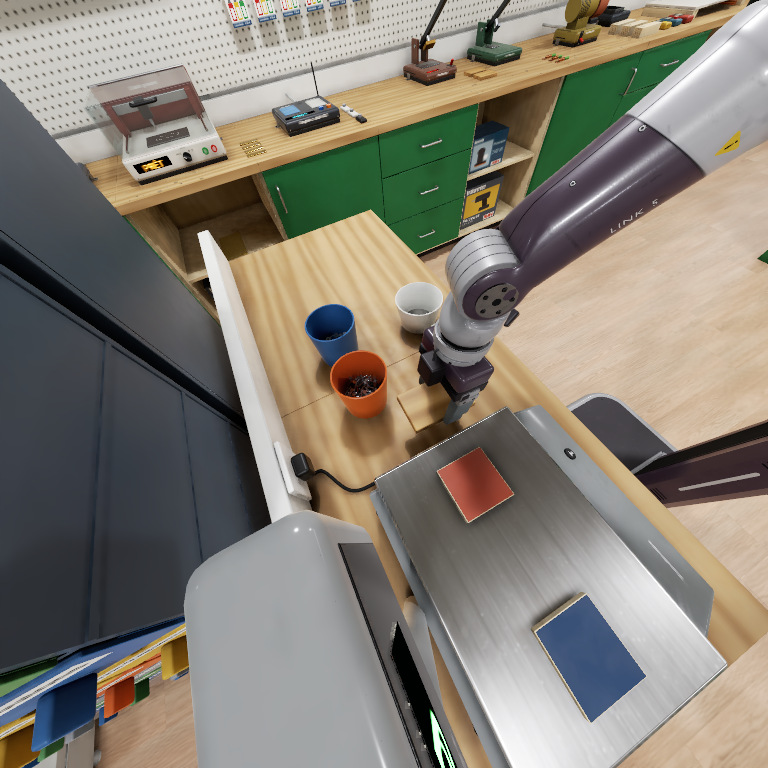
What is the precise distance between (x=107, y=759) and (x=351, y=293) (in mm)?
1773

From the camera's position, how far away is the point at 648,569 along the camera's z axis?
0.32 metres

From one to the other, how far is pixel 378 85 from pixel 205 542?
7.727 ft

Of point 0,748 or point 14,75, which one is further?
point 14,75

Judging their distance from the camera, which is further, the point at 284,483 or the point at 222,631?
the point at 284,483

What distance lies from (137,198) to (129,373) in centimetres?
135.4

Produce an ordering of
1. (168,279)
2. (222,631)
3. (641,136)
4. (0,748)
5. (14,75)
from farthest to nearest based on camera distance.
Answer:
1. (14,75)
2. (168,279)
3. (0,748)
4. (641,136)
5. (222,631)

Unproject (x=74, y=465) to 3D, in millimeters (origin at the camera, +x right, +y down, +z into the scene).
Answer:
(-217, 57, 190)

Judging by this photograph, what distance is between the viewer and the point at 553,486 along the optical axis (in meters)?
0.35

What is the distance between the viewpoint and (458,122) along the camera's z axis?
145.9cm

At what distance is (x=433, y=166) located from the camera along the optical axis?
1575 millimetres

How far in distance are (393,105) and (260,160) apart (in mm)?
783

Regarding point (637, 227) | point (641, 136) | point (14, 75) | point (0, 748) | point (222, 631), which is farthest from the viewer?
point (637, 227)

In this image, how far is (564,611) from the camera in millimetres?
280

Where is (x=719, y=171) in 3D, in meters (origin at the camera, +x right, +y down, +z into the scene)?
(2.961, -1.875, 2.395)

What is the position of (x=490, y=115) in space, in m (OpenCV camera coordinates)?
(0.796, -2.007, 2.029)

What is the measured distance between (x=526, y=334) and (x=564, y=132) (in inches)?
55.26

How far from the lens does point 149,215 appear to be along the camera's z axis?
4.534 ft

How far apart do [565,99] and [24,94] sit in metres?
2.72

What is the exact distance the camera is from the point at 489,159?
1.78 m

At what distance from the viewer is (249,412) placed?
45.0 cm

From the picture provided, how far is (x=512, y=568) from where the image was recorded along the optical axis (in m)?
0.31

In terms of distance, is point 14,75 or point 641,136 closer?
point 641,136
